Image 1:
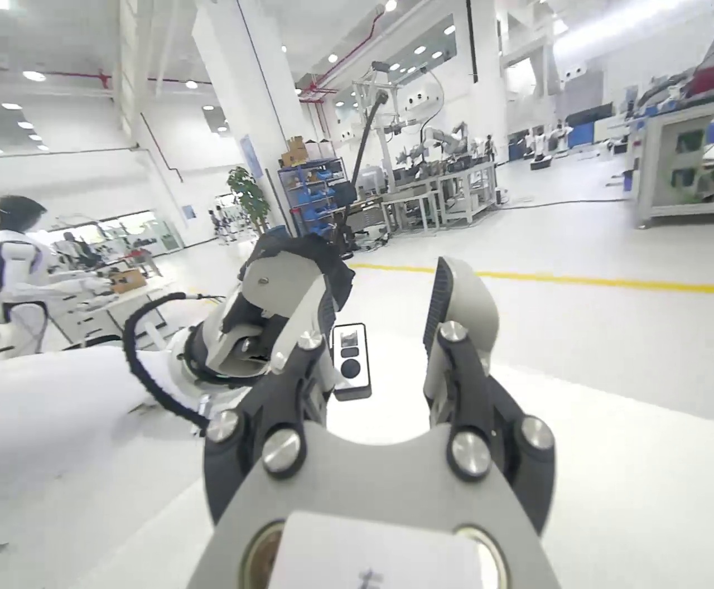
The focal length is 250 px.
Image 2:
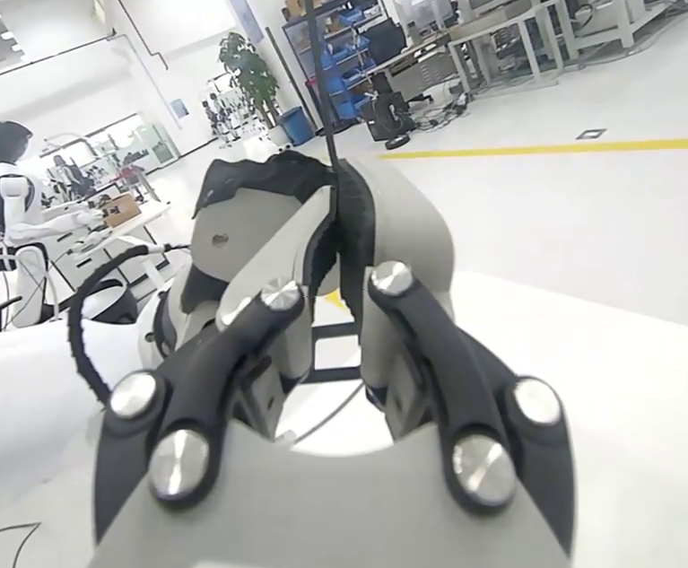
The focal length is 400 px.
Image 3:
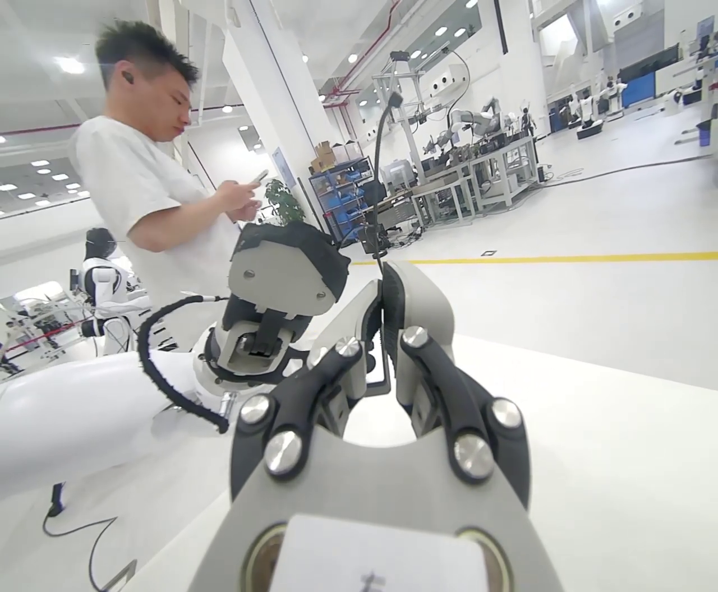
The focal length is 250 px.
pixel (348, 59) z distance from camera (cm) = 581
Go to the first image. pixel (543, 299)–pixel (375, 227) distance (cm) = 313
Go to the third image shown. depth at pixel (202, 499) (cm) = 126
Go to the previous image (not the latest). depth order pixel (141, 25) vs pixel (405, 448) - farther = pixel (141, 25)
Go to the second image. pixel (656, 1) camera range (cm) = 293
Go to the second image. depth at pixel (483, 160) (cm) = 255
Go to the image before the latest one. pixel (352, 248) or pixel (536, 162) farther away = pixel (536, 162)
